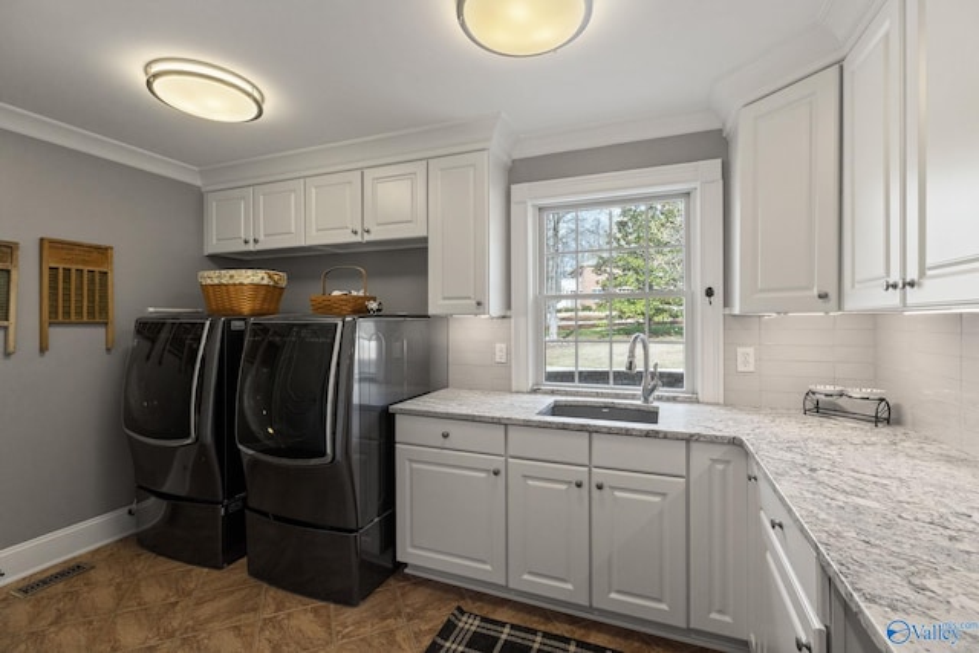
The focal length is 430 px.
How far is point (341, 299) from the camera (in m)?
2.473
